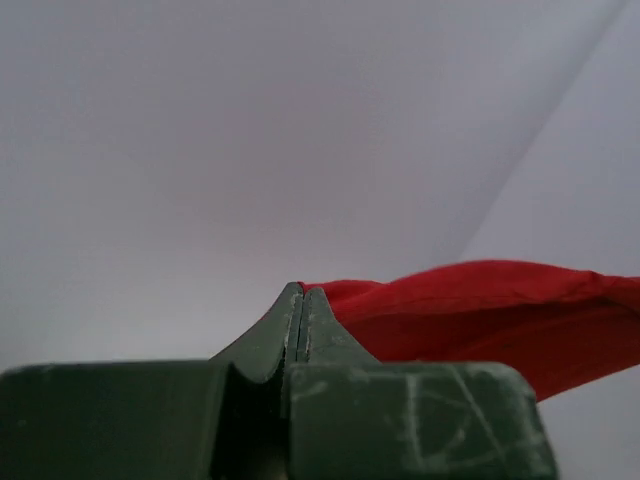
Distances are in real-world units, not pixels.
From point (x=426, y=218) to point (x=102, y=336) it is 62.8 cm.
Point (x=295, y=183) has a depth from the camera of 58.5 cm.
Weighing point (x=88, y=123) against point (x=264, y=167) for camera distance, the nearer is point (x=88, y=123).
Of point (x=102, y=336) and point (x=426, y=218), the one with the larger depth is point (x=426, y=218).
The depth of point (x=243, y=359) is 7.7 cm.
